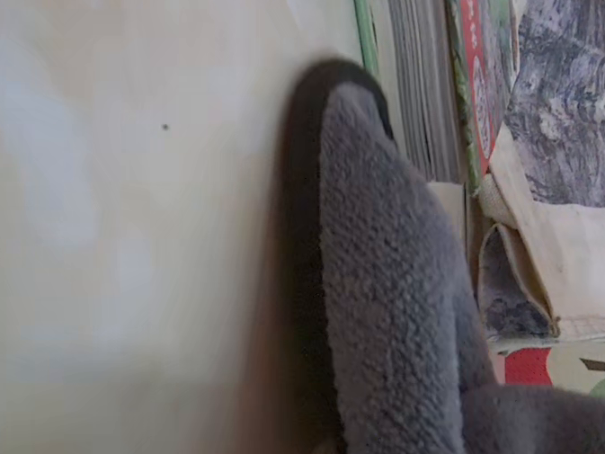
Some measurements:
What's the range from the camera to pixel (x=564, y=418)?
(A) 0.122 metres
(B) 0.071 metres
(A) 0.122 metres
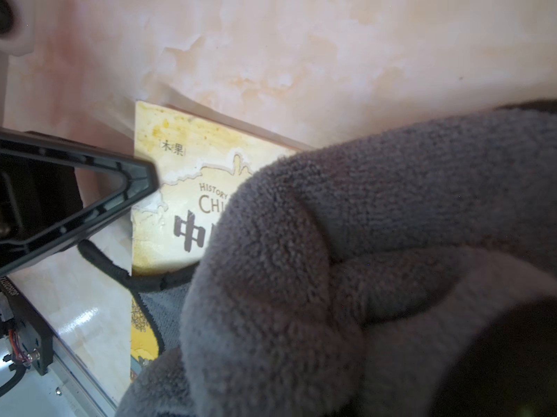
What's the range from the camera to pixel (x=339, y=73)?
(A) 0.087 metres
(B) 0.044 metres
(A) 0.087 metres
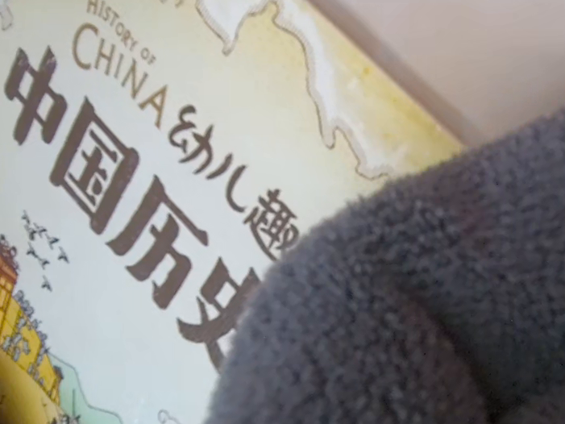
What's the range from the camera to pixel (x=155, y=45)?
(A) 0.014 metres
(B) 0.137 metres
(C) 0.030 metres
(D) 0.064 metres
(B) 0.137 metres
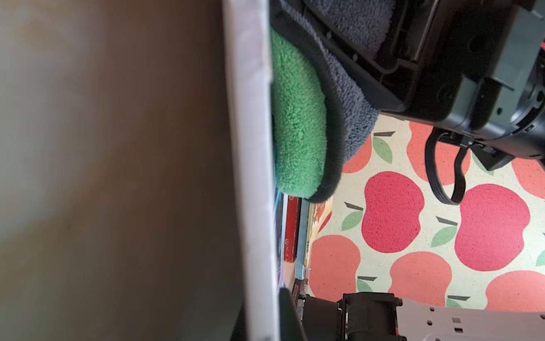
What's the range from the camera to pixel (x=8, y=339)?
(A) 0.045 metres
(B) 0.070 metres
(A) 0.045 metres
